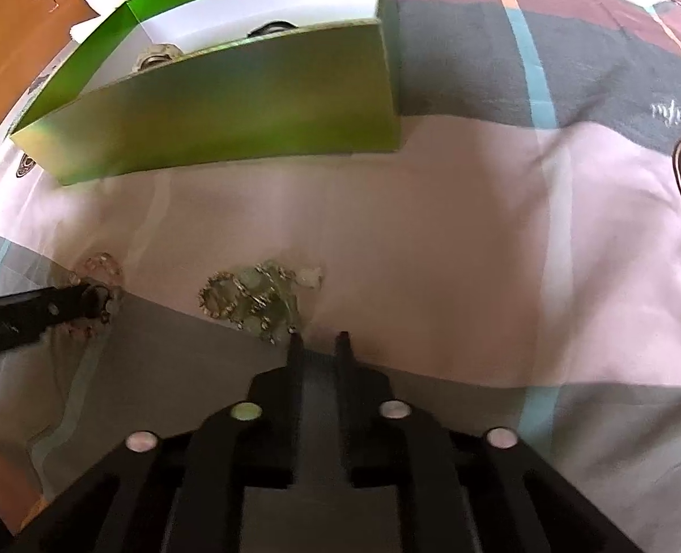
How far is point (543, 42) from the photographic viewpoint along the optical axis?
177 millimetres

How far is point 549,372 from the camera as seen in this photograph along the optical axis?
108 mm

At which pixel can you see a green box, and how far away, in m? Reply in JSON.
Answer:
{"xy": [236, 114], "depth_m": 0.146}

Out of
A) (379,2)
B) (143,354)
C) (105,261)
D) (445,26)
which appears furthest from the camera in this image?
(445,26)

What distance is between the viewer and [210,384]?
0.134m

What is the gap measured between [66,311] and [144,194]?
8.7 cm

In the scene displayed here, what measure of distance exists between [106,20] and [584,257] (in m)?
0.417

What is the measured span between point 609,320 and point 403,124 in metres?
0.135

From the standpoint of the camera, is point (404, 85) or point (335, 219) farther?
point (404, 85)

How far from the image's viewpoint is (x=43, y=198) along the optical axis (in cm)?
22.3

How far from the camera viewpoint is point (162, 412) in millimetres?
132

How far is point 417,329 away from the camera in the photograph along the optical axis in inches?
5.00

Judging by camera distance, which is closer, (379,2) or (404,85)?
(379,2)

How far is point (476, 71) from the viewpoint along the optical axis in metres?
0.174

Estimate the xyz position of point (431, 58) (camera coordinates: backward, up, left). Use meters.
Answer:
(-0.185, 0.136, -0.060)

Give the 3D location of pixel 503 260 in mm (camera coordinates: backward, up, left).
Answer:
(-129, 6, -65)

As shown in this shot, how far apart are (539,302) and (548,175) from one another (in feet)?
0.205

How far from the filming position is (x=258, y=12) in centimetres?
25.4
